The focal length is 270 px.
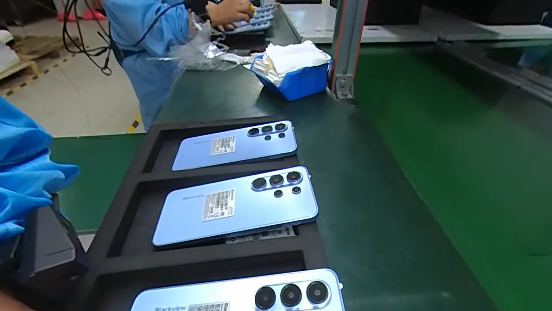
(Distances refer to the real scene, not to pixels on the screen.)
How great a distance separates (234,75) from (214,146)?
360mm

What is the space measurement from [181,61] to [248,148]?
0.512m

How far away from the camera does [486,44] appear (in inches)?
37.64

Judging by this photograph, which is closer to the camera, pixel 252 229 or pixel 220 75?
pixel 252 229

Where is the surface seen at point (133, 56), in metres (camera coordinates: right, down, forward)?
(-0.552, -0.385, 1.032)

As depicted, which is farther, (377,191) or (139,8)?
(139,8)

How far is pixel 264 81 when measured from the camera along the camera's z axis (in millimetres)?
558

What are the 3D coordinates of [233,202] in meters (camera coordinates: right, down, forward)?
(-0.047, 0.051, 0.290)

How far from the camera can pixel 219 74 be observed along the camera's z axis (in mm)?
701

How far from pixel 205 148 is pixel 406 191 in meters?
0.276

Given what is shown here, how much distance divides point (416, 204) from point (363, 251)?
0.299 feet

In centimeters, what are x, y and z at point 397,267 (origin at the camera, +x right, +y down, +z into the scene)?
(11.7, 10.8, 25.7)

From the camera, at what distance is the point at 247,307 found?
7.98 inches

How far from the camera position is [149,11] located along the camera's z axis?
2.641 feet

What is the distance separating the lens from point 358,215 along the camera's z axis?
31.1 cm

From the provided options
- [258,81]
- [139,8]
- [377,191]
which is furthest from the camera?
[139,8]

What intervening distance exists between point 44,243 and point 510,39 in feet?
4.383

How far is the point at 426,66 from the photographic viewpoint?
1003mm

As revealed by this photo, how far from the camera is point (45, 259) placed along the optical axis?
178 mm

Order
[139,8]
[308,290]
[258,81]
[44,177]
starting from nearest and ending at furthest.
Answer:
1. [308,290]
2. [44,177]
3. [258,81]
4. [139,8]

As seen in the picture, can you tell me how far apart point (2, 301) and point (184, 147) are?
247 mm

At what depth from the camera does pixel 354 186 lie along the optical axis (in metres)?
0.352

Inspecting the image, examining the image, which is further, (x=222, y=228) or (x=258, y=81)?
(x=258, y=81)
